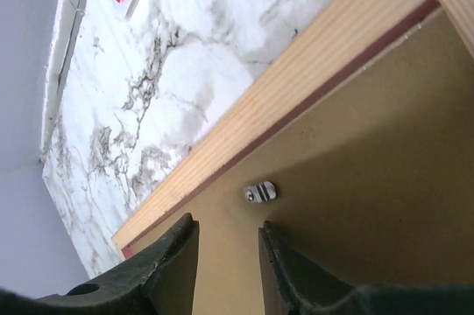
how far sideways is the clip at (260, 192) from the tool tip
1.4 cm right
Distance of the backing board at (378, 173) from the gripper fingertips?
6.9 cm
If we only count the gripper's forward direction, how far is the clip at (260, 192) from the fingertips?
0.8 cm
